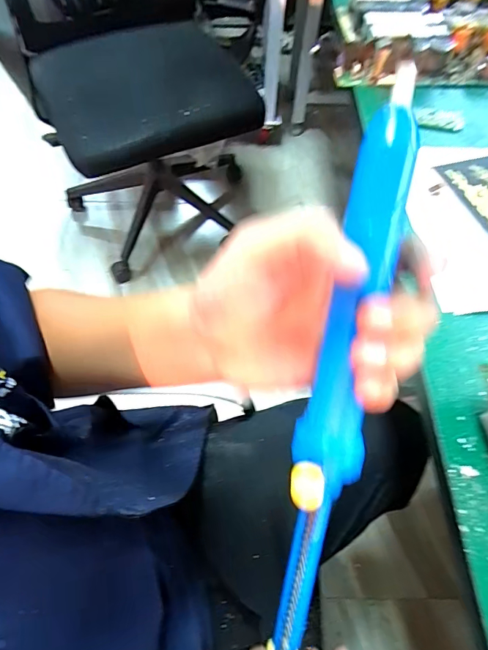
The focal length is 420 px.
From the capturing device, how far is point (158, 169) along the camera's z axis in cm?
138.3

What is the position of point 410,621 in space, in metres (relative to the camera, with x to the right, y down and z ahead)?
(0.359, 0.641, 0.872)

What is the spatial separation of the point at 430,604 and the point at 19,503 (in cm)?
103.0

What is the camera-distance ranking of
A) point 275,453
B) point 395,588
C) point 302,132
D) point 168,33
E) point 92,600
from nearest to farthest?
1. point 92,600
2. point 275,453
3. point 395,588
4. point 168,33
5. point 302,132

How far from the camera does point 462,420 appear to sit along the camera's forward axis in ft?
0.980

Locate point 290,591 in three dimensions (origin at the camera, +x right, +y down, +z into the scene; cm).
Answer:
(2.5, 14.4, 21.8)

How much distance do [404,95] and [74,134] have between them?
1.006 metres

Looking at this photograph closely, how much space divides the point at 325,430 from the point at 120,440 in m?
0.354

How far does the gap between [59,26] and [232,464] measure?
4.521 feet

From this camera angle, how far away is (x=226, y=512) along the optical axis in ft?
1.446

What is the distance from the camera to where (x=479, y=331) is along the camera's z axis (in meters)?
0.345

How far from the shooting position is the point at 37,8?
1.211 m

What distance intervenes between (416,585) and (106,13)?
5.455 ft

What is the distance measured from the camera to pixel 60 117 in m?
1.085

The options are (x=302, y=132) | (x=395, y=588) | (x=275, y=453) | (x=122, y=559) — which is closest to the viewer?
(x=122, y=559)

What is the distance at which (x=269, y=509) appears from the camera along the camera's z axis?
447 mm

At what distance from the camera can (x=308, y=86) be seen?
5.457 feet

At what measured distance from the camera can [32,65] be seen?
1231 mm

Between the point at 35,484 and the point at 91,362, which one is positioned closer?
the point at 35,484

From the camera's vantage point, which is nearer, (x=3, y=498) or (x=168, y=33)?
(x=3, y=498)

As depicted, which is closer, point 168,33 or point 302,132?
point 168,33

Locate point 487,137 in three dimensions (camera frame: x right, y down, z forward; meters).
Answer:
(0.279, -0.213, 0.503)
